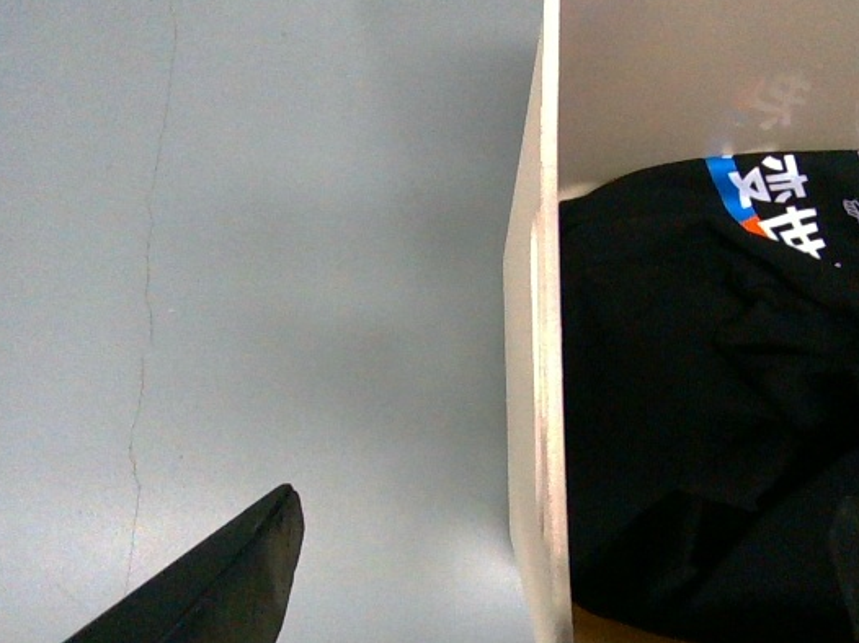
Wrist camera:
The black garment near (758,379) lies roughly 0.245 metres from the fingertips.
